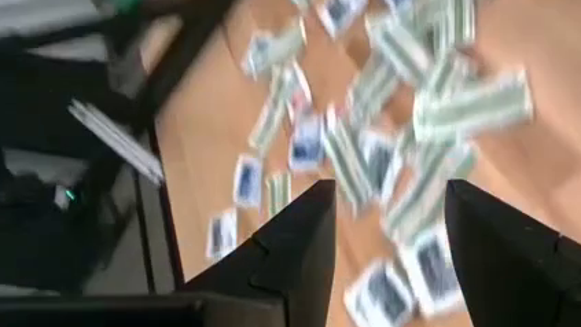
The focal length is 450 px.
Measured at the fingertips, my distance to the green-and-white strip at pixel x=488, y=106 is 21.4 cm.
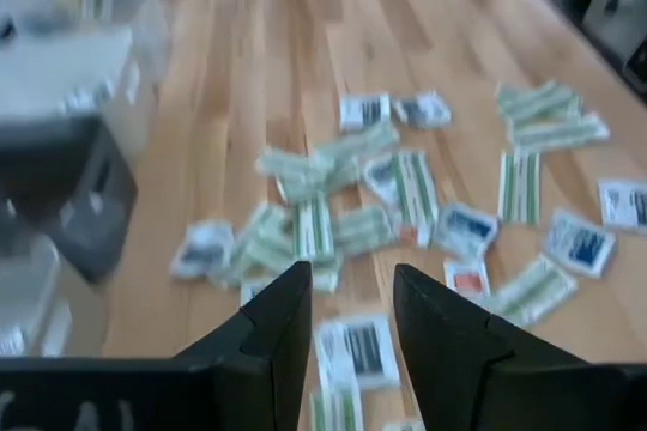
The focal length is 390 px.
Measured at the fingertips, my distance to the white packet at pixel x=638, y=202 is 34.6 cm.
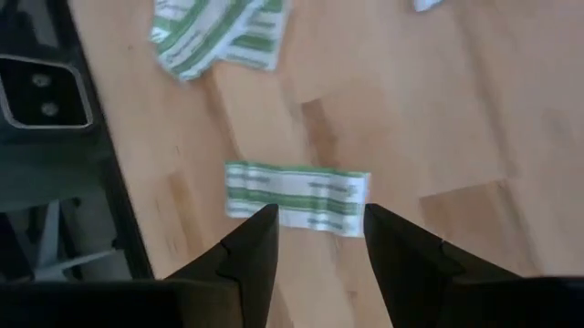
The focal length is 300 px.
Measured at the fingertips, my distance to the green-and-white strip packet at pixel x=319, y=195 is 4.8 cm.
